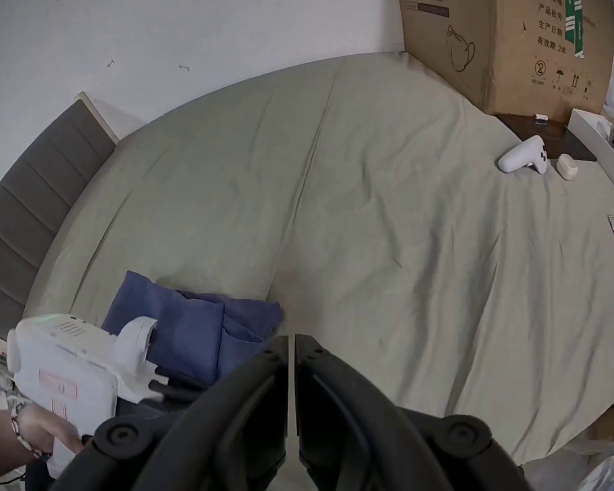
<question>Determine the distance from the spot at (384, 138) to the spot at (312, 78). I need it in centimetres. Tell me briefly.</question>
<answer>About 44 cm apart.</answer>
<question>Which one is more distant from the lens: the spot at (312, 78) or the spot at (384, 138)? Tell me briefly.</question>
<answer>Farther: the spot at (312, 78)</answer>
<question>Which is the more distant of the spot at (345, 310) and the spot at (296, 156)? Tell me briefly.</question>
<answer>The farther one is the spot at (296, 156).</answer>
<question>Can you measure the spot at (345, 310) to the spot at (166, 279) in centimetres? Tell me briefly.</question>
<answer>Approximately 27 cm.</answer>
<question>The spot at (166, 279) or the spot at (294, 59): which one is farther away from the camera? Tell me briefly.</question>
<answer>the spot at (294, 59)</answer>
